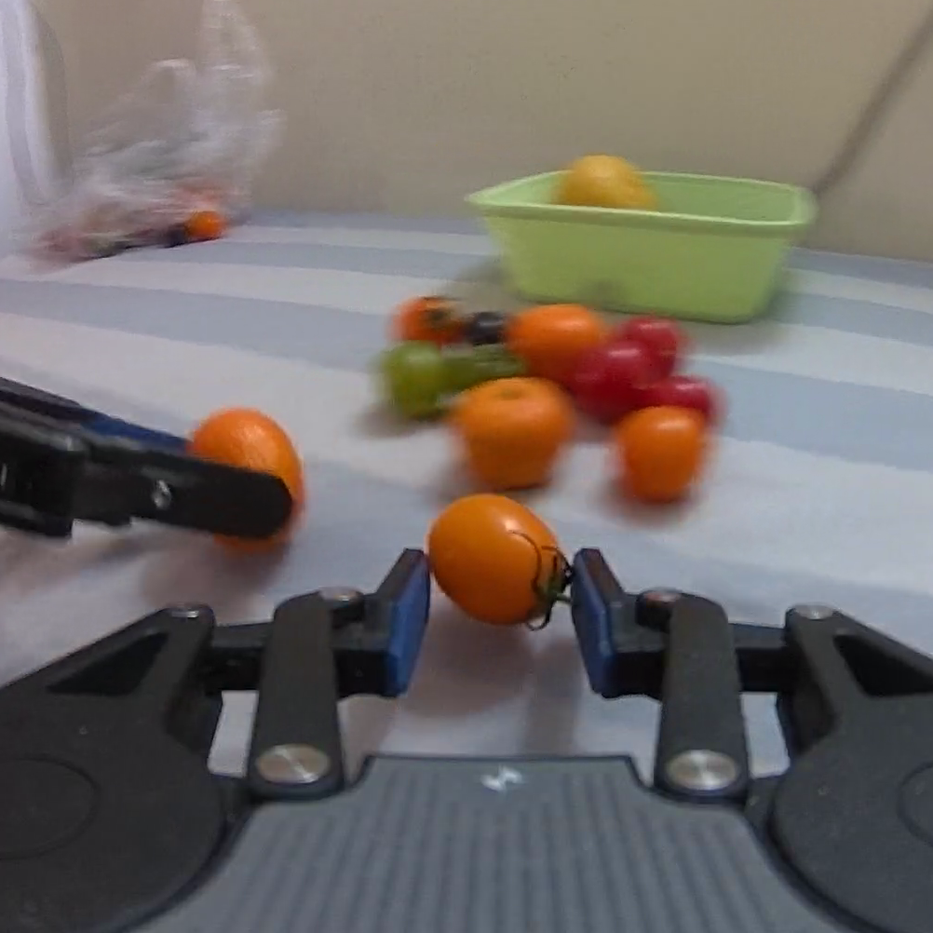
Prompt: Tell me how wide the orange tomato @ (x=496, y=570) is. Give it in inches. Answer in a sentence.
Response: The physical width of the orange tomato @ (x=496, y=570) comes out to 1.2 inches.

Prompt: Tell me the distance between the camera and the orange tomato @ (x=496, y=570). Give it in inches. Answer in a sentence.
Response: Relative to the camera, the orange tomato @ (x=496, y=570) sits at a depth of 5.5 inches.

